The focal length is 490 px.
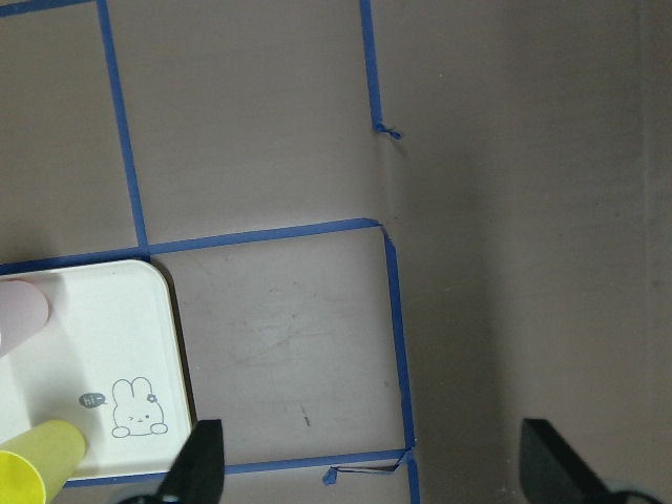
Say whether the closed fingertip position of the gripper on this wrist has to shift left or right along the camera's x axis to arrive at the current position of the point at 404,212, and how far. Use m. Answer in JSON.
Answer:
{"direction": "right", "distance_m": 0.050}

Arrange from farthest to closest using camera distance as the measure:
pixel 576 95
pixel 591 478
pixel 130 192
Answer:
pixel 130 192 > pixel 576 95 > pixel 591 478

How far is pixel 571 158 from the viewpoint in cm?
44.6

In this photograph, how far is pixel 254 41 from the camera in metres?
0.444

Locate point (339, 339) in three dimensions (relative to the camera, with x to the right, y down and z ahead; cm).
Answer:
(0.1, 8.5, 48.1)

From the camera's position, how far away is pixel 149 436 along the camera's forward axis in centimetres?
50.3

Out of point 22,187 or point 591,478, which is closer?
point 591,478

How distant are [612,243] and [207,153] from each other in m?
0.390

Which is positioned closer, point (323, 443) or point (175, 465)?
point (175, 465)

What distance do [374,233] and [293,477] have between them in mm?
267

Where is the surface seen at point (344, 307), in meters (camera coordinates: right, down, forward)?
(0.006, 0.052, 0.476)

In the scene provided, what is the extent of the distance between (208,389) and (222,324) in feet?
0.228

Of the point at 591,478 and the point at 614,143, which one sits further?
the point at 614,143

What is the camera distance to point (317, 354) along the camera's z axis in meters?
0.484

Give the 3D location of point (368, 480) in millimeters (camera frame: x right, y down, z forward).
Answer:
(30, 233, 501)

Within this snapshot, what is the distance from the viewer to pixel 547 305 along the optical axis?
0.467 meters

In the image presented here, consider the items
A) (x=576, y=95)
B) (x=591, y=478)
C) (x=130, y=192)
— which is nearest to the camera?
(x=591, y=478)

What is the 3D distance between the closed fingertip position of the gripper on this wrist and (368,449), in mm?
366

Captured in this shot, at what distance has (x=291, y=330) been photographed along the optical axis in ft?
1.582

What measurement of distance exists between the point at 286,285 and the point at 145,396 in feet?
0.614

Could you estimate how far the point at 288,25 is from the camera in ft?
1.444

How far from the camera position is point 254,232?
0.469m

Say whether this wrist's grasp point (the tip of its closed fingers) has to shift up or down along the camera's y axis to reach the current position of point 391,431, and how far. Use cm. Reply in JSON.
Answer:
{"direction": "down", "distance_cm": 12.2}

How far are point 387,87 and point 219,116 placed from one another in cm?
15.8

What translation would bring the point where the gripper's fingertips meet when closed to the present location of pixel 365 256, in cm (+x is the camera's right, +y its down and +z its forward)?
(1.4, -5.5, 30.8)

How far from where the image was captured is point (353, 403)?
1.608ft

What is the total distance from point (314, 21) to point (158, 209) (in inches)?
8.99
